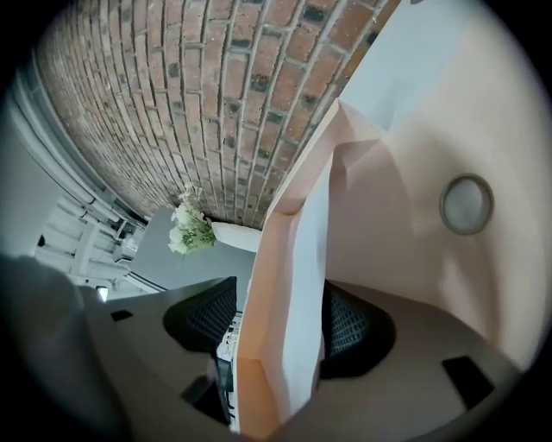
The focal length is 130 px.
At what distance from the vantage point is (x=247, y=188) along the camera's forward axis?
56.5 cm

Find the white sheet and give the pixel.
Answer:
[304,286]

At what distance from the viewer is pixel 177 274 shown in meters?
0.626

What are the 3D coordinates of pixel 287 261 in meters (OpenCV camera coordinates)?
(0.017, 0.069, 0.194)

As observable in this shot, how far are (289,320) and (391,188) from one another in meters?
0.186

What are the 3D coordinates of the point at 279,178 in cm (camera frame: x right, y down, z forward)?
(0.9, -14.3, 47.8)

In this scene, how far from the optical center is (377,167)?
0.300 feet

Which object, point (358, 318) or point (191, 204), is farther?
point (191, 204)

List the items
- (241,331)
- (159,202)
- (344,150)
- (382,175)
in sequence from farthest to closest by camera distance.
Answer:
(159,202) → (241,331) → (344,150) → (382,175)

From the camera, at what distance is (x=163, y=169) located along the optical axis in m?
0.516

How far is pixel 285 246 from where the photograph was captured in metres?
0.208

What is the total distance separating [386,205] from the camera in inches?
3.21

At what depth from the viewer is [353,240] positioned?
0.114 meters

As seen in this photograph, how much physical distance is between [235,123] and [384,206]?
0.393 m

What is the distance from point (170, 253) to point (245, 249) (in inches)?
24.71

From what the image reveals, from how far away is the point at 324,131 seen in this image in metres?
0.088

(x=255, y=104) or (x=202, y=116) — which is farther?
(x=202, y=116)

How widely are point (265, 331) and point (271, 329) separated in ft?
0.033
